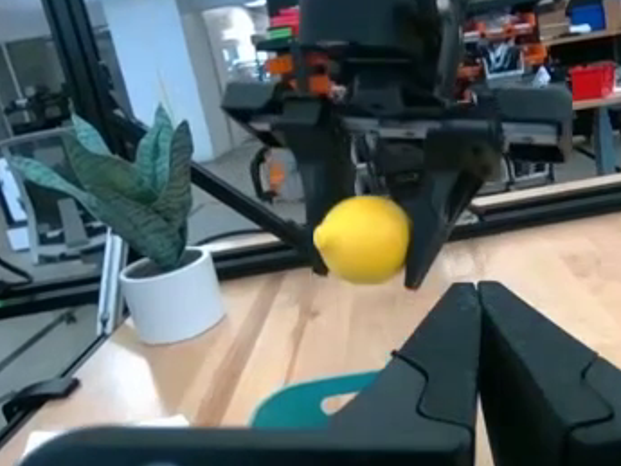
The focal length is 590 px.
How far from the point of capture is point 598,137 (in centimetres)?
232.7

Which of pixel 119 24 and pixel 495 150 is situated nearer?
pixel 495 150

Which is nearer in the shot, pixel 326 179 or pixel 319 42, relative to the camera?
pixel 319 42

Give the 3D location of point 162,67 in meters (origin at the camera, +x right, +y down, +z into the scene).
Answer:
(-1.138, -1.314, 4.873)

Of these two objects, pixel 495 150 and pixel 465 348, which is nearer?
pixel 465 348

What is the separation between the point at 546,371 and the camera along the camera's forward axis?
0.221ft

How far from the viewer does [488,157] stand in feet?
0.881

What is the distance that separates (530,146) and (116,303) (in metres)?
0.553

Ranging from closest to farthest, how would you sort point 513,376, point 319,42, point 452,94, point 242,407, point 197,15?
point 513,376 → point 319,42 → point 452,94 → point 242,407 → point 197,15

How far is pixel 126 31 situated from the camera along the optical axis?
15.871ft

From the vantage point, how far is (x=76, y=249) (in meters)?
3.470

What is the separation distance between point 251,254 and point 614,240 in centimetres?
44.9

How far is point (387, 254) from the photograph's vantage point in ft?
0.880

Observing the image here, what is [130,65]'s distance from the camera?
4.893m

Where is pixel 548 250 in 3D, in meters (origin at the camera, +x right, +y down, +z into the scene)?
(0.261, 0.021, 0.616)

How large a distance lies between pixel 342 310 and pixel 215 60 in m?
4.535

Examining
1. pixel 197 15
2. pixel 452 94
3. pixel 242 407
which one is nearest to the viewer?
pixel 452 94

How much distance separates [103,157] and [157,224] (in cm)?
8.5

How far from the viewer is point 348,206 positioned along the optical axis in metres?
0.276

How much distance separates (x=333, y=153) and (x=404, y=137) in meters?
0.037

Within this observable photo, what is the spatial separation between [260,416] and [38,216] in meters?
3.556

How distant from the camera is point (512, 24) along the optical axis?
212.8 centimetres

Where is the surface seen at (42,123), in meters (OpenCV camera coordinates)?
(-1.696, -0.716, 4.128)
